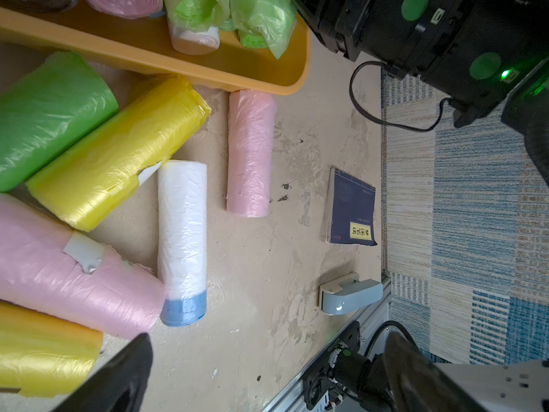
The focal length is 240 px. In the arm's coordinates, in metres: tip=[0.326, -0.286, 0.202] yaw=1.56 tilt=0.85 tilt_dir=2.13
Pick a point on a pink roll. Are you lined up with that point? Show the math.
Pink roll: at (2, 256)
Where the gripper would land, going straight down: (139, 258)
Gap right in the image ≈ -0.081 m
Gap up in the image ≈ 0.023 m
Image right, in the arm's axes = (cos(yaw), sin(yaw)) = (cos(1.56), sin(1.56)) = (0.011, 1.000)
Image up, in the arm's axes = (-sin(yaw), cos(yaw)) = (-1.000, 0.011)
Move = gap right × image right + gap up × image up = -0.081 × (0.011, 1.000) + 0.023 × (-1.000, 0.011) = (-0.024, -0.081) m
Goal = tip + move = (0.326, -0.286) + (-0.024, -0.081) = (0.302, -0.367) m
Distance to move = √((-0.024)² + (-0.081)²) = 0.084 m
Lined up (within 0.02 m)? 0.084 ≥ 0.02, so no
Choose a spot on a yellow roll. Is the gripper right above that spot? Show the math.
Yellow roll: at (87, 181)
Where the gripper would land, going straight down: (139, 258)
Gap right in the image ≈ -0.041 m
Gap up in the image ≈ 0.064 m
Image right, in the arm's axes = (cos(yaw), sin(yaw)) = (cos(1.56), sin(1.56)) = (0.011, 1.000)
Image up, in the arm's axes = (-sin(yaw), cos(yaw)) = (-1.000, 0.011)
Move = gap right × image right + gap up × image up = -0.041 × (0.011, 1.000) + 0.064 × (-1.000, 0.011) = (-0.064, -0.040) m
Goal = tip + move = (0.326, -0.286) + (-0.064, -0.040) = (0.262, -0.326) m
Distance to move = √((-0.064)² + (-0.040)²) = 0.075 m
Lined up (within 0.02 m)? 0.075 ≥ 0.02, so no
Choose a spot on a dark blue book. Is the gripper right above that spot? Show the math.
Dark blue book: at (348, 219)
Where the gripper would land, going straight down: (139, 258)
Gap right in the image ≈ 0.369 m
Gap up in the image ≈ 0.008 m
Image right, in the arm's axes = (cos(yaw), sin(yaw)) = (cos(1.56), sin(1.56)) = (0.011, 1.000)
Image up, in the arm's axes = (-sin(yaw), cos(yaw)) = (-1.000, 0.011)
Move = gap right × image right + gap up × image up = 0.369 × (0.011, 1.000) + 0.008 × (-1.000, 0.011) = (-0.004, 0.369) m
Goal = tip + move = (0.326, -0.286) + (-0.004, 0.369) = (0.322, 0.083) m
Distance to move = √((-0.004)² + 0.369²) = 0.369 m
Lined up (within 0.02 m)? 0.369 ≥ 0.02, so no
